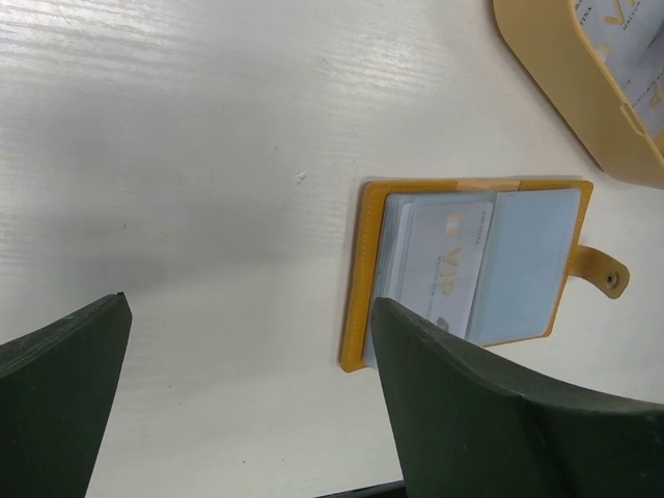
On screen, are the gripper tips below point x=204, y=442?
No.
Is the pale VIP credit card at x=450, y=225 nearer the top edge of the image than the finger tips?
Yes.
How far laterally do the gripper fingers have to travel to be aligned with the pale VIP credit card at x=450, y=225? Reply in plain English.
Approximately 98mm to the right.
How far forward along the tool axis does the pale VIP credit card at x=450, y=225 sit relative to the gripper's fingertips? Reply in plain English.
75mm along the approach axis.
